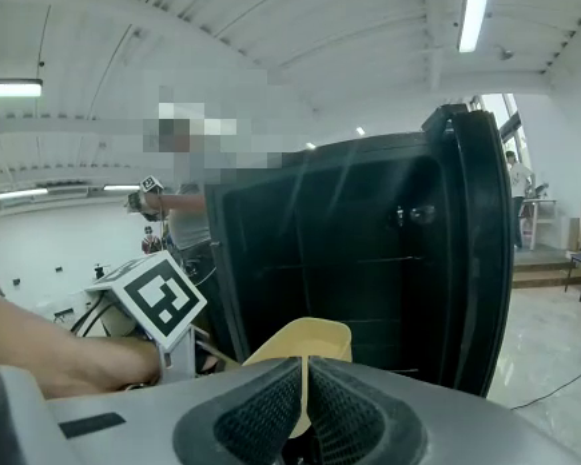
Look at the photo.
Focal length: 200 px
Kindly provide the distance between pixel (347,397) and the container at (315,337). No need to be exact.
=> 10 inches
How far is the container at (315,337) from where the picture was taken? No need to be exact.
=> 12 inches
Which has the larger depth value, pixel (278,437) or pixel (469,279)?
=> pixel (469,279)
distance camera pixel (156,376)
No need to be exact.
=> 5 inches
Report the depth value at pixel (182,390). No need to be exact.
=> 2 inches
